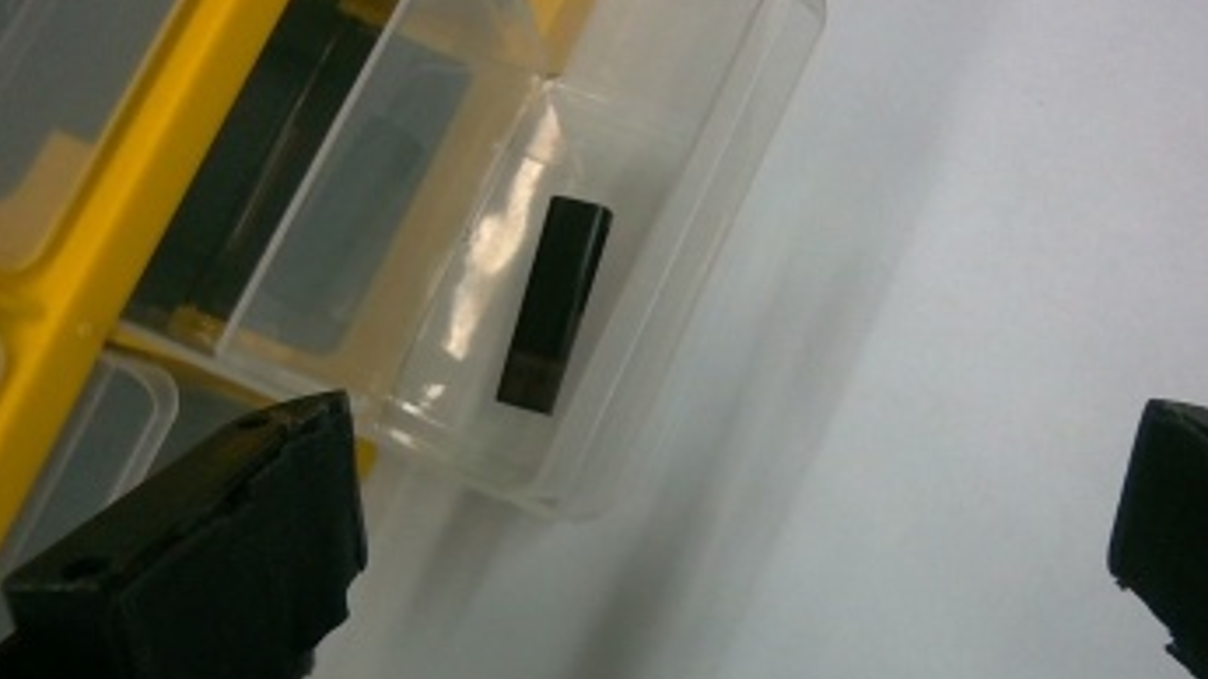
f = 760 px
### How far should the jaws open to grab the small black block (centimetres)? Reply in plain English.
Edge to edge, the small black block spans 1.7 centimetres.

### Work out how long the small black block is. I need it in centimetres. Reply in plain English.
Taking its longest dimension, the small black block measures about 6.0 centimetres.

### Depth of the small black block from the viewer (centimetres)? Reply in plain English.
The small black block lies at roughly 21.2 centimetres from the camera.

